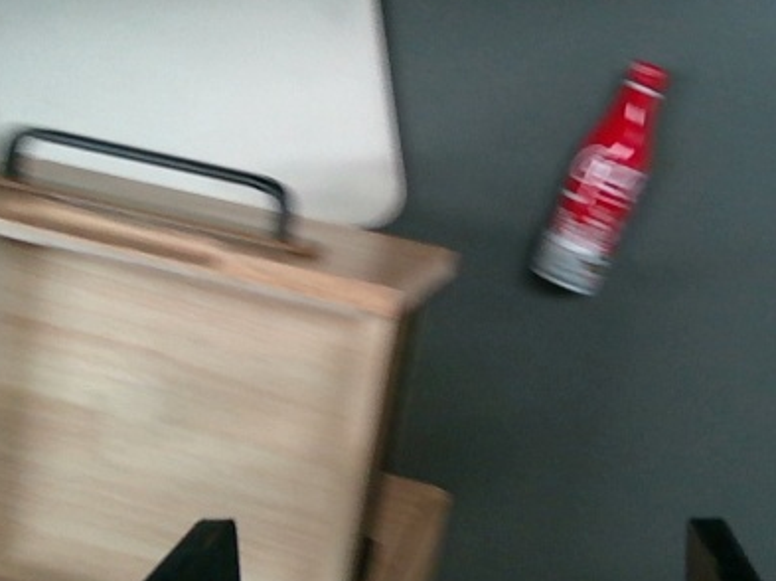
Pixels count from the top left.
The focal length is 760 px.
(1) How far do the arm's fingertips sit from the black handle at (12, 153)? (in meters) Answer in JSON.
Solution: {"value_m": 0.389}
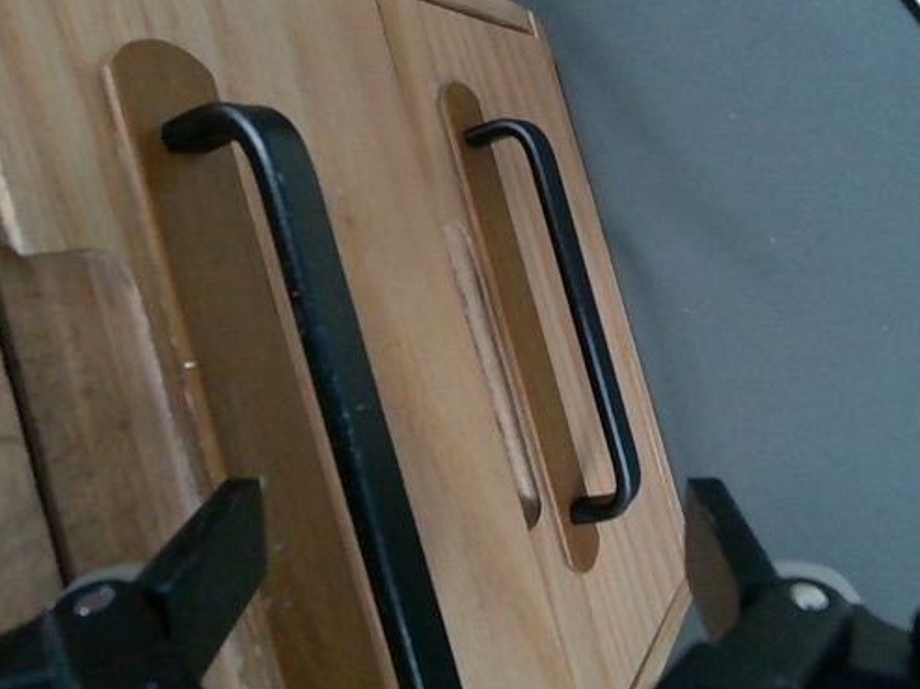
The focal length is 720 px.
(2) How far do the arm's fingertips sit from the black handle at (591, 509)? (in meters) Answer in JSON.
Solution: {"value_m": 0.158}
